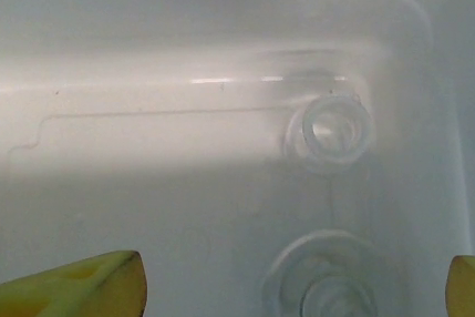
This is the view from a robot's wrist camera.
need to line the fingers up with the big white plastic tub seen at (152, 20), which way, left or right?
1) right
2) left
2
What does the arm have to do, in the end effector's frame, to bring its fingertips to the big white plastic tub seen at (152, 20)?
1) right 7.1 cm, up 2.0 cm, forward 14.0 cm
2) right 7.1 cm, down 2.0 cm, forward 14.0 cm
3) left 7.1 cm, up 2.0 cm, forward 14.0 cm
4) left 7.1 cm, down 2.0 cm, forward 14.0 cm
3
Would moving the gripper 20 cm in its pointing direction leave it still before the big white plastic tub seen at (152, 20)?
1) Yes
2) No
2
